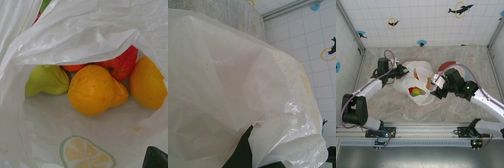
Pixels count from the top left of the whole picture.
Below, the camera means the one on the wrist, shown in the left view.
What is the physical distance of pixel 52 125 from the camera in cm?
30.3

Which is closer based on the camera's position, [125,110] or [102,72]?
[102,72]

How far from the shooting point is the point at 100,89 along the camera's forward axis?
0.27 metres

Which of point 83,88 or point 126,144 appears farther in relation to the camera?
point 126,144

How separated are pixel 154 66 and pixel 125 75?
0.04 metres

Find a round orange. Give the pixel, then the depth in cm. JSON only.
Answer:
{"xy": [147, 84], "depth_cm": 29.7}

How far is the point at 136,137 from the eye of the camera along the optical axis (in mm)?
327

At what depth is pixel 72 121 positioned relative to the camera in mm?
312

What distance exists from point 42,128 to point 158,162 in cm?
22.8

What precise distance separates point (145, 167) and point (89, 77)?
0.19m

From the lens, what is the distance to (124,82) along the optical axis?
33.3 cm

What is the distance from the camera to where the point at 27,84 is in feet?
0.89

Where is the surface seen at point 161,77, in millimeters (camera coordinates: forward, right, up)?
(295, 95, 9)

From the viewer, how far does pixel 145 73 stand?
0.30 meters

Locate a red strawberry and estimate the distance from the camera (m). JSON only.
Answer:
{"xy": [123, 63], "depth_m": 0.304}

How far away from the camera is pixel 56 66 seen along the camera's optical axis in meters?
0.29

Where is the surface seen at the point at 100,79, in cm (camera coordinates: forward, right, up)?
(27.6, 1.9, 0.5)

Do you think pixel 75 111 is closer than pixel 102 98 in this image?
No

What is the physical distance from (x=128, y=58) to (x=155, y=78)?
0.04m
